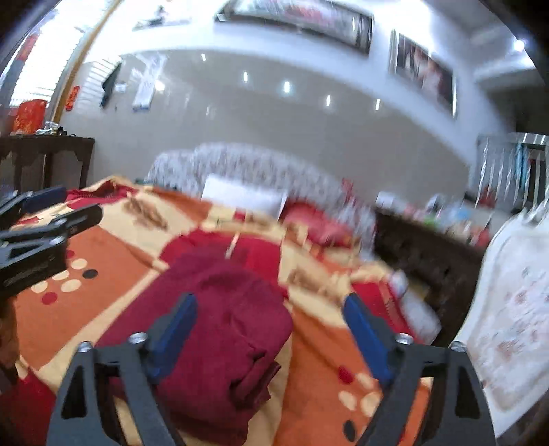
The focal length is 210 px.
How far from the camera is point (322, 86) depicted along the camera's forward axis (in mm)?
1197

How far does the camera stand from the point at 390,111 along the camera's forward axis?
1.231 metres

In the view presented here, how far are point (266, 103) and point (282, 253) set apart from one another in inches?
46.13

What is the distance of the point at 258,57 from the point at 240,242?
4.793ft

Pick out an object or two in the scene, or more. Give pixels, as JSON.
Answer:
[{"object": "dark red garment", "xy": [223, 319]}]

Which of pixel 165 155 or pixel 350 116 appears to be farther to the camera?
pixel 350 116

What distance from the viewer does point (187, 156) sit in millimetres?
1078

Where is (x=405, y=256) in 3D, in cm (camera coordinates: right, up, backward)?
(75.6, -10.8, -101.0)

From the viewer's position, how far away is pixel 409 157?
132.6 cm

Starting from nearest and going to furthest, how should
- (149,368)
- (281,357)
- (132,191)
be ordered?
(149,368) → (281,357) → (132,191)

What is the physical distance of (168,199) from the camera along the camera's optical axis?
639 millimetres

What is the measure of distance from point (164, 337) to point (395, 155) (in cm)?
174.0

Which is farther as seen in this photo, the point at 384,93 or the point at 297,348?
the point at 384,93

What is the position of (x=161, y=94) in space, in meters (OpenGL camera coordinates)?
(-0.839, 1.102, -1.193)

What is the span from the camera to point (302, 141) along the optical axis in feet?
4.282

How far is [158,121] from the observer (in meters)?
1.249

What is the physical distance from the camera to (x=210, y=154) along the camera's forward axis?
1.063m

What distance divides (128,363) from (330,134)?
152.7 cm
